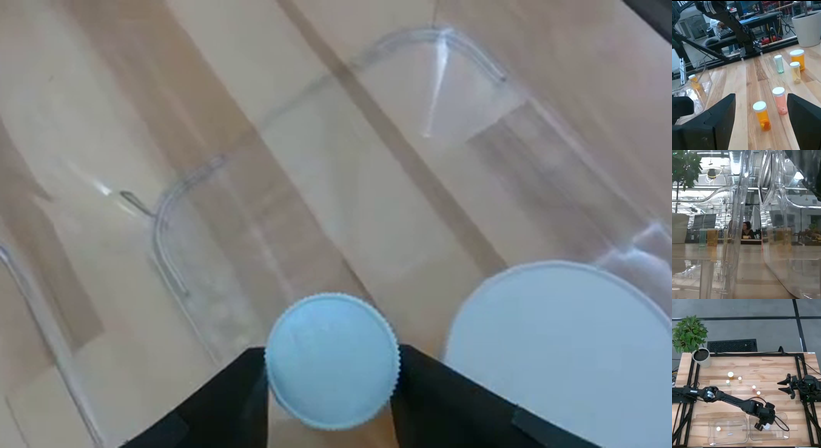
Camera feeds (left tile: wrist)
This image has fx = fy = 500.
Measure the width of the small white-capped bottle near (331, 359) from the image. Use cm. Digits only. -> 2.5
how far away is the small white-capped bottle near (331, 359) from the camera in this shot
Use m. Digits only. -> 0.092
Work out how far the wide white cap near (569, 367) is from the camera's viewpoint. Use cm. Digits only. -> 13.5
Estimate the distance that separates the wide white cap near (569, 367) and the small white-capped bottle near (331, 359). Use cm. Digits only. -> 8.2
